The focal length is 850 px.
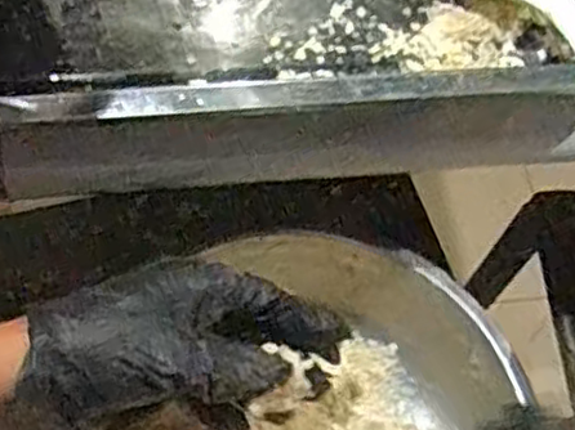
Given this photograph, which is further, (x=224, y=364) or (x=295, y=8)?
(x=295, y=8)

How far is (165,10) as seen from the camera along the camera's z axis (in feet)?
1.375

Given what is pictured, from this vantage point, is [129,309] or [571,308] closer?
[129,309]

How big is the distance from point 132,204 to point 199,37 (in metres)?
0.156

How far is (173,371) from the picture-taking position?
35.4 cm

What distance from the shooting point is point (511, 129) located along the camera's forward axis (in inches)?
15.97

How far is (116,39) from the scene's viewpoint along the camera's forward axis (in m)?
0.410

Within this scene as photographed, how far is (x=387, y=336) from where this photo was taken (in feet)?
1.633

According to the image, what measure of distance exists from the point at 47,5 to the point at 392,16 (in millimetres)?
172

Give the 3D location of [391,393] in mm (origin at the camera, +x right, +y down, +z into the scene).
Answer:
(60, 104, 492)

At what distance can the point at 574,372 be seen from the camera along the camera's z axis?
523 millimetres

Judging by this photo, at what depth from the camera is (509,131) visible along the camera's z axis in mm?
406

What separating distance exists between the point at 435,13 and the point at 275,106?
13.1 centimetres

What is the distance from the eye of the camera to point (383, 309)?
0.491 meters

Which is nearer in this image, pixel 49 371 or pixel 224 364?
pixel 49 371

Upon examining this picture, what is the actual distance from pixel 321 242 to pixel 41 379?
18.9cm

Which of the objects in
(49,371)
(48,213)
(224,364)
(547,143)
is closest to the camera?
(49,371)

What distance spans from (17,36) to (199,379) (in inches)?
7.20

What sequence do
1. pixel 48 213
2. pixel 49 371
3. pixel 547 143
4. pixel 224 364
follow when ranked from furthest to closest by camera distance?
pixel 48 213 > pixel 547 143 > pixel 224 364 > pixel 49 371

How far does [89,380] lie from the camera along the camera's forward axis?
1.120 feet

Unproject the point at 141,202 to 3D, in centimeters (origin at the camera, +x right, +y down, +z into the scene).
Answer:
(-9.4, -0.8, 53.8)

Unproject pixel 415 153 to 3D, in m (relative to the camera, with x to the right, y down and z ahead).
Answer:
(0.061, -0.029, 0.407)
